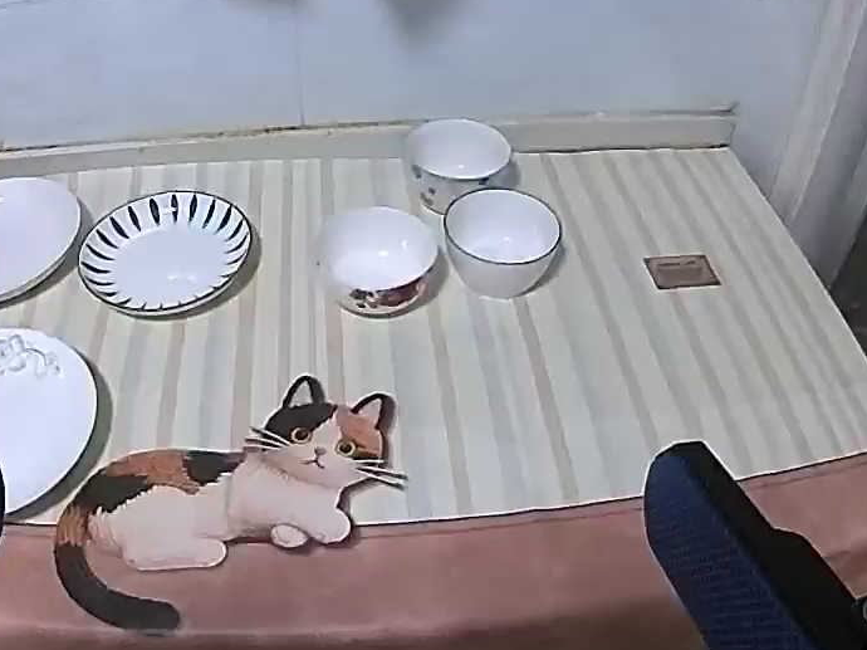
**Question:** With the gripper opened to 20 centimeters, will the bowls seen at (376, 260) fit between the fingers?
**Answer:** yes

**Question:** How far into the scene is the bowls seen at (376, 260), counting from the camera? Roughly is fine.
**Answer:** Roughly 76 centimeters.

